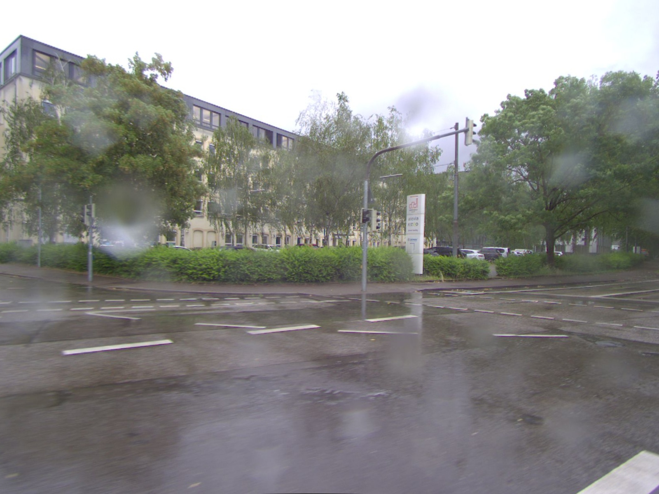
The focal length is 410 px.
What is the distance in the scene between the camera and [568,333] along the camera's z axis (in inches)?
308

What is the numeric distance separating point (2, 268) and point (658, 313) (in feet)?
93.0

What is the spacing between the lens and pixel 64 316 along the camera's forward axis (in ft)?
27.3

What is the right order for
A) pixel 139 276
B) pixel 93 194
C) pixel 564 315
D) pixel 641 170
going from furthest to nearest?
pixel 641 170 > pixel 93 194 > pixel 139 276 > pixel 564 315

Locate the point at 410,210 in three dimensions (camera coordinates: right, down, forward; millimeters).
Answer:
(4275, -1844, 21571)

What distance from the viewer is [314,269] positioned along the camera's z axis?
1673cm

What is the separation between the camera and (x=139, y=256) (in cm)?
1684

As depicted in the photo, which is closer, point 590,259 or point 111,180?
point 111,180

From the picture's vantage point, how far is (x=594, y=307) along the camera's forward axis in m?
11.3

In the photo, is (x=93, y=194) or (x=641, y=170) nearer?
(x=93, y=194)

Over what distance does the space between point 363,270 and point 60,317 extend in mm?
10538

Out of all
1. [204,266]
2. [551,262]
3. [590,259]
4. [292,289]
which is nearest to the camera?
[292,289]

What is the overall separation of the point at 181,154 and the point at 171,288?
7.70 m

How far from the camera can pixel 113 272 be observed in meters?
18.7

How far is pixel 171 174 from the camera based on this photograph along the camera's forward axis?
62.1ft

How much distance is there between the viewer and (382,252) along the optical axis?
19.4m

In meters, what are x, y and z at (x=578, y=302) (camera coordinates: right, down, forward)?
(7.52, 1.61, 12.53)

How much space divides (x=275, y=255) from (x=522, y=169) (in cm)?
2080

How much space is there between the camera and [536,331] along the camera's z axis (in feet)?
26.1

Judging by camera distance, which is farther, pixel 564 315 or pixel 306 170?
pixel 306 170

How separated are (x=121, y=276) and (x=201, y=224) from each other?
34.8 metres

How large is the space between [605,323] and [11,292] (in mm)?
15765

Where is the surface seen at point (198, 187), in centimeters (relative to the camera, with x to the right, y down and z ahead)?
(-742, -326, 2273)
